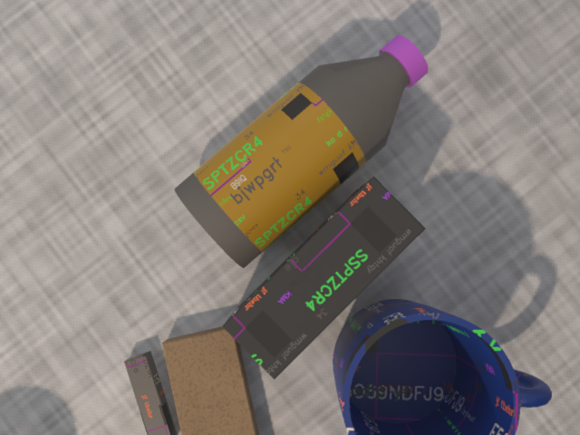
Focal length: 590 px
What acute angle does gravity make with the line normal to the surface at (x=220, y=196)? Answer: 11 deg
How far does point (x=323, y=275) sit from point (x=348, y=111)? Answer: 9 centimetres
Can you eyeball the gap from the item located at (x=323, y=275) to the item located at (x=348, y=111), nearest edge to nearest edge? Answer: 1 centimetre
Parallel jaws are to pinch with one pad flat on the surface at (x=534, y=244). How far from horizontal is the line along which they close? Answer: 90 deg
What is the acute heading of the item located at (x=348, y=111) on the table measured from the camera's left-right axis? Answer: 41 deg
